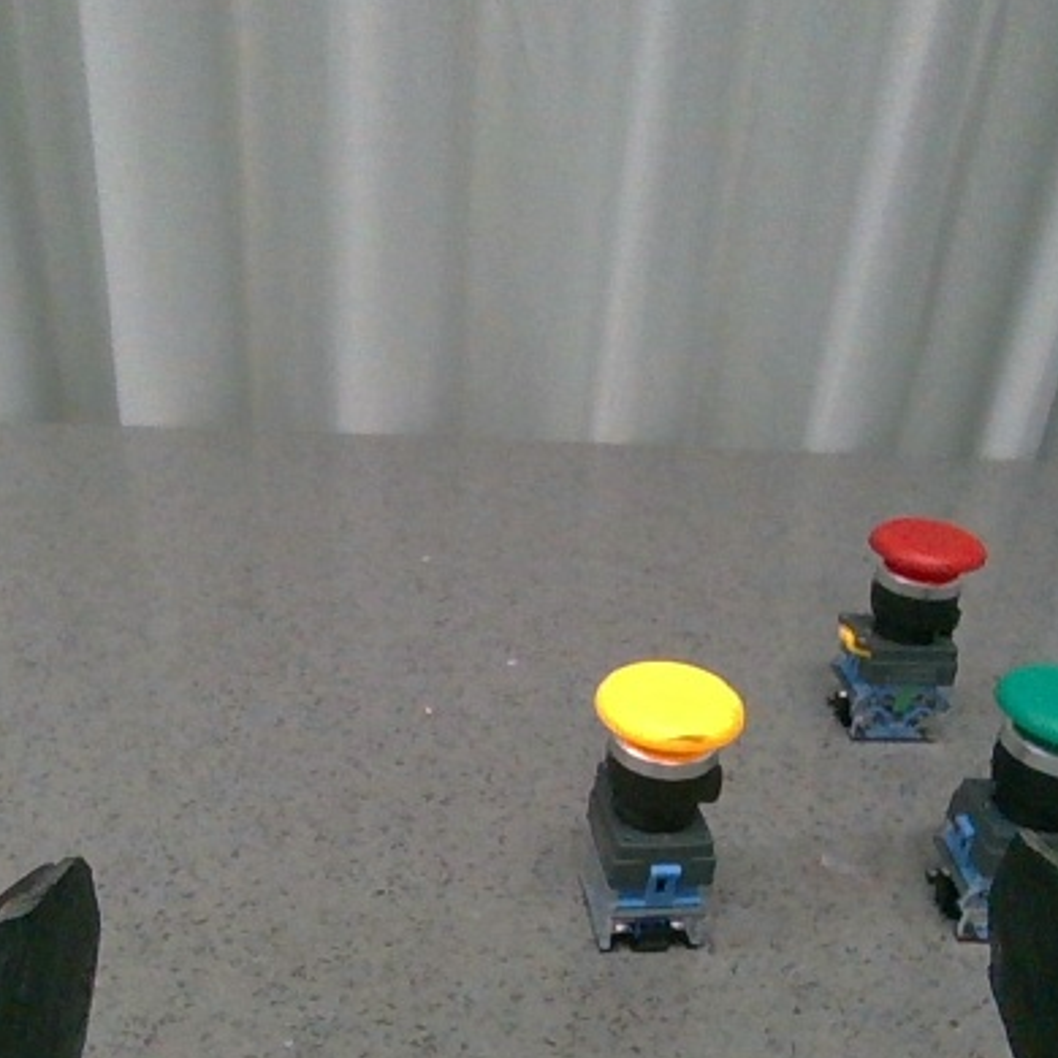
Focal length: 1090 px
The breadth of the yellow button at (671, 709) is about 3.9 cm.
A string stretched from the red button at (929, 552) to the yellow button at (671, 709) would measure 14.3 cm.
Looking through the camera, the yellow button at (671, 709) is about 28.1 cm away.
